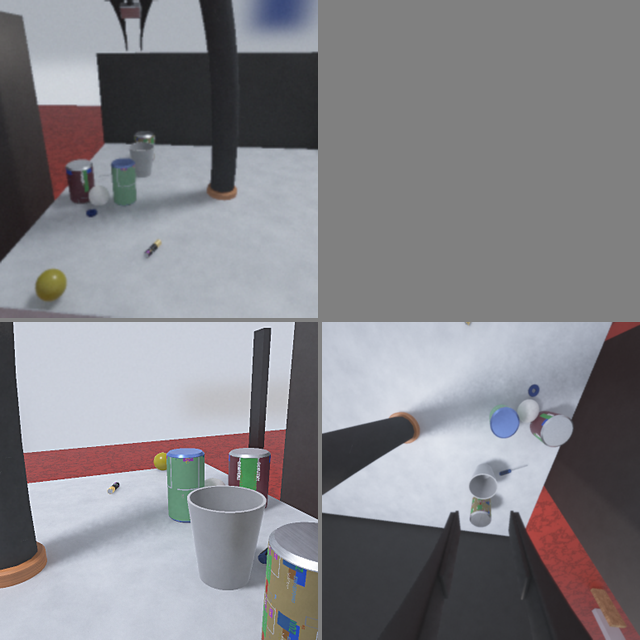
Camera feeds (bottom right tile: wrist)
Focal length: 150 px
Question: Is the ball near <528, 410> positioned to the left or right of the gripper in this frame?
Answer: Right.

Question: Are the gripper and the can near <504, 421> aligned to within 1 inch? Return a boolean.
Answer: False

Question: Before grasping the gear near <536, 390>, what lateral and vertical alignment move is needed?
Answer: 5.4 inches right and 3.6 inches up.

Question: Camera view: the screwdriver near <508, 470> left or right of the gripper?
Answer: Right.

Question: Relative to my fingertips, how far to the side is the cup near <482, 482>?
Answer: 0.1 inches left.

